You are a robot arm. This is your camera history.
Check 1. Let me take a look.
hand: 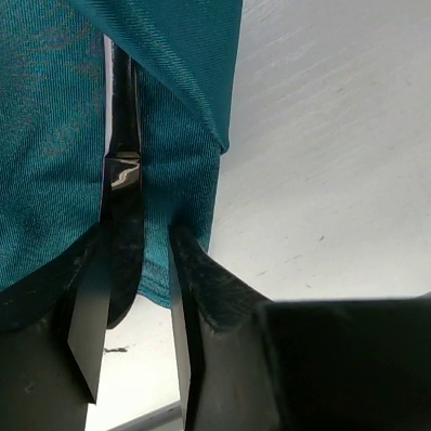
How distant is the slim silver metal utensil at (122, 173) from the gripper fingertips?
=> 0.9 inches.
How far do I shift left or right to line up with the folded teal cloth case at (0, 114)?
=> Left: 1.6 inches.
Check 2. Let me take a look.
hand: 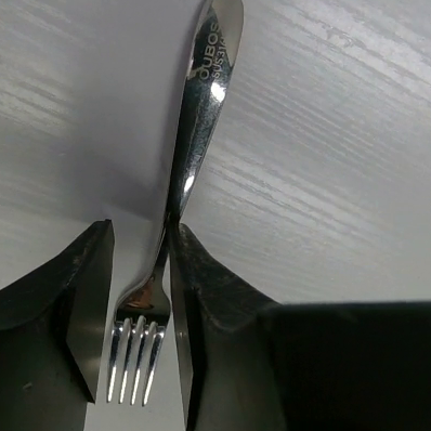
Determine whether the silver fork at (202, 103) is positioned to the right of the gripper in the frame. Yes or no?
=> Yes.
